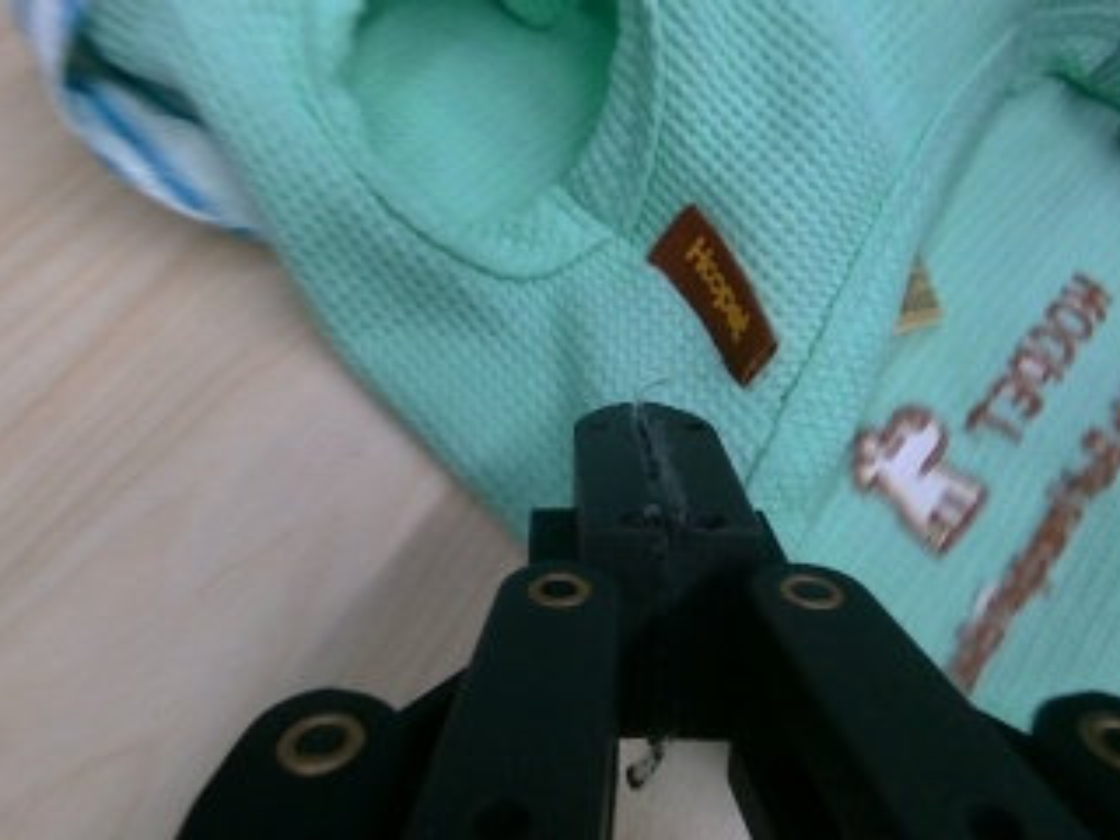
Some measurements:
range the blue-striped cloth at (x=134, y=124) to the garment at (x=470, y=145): 59 mm
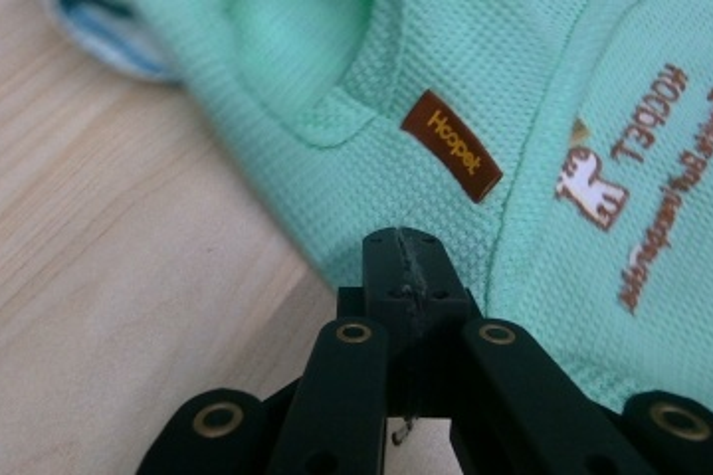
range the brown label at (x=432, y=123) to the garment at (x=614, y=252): 54 mm
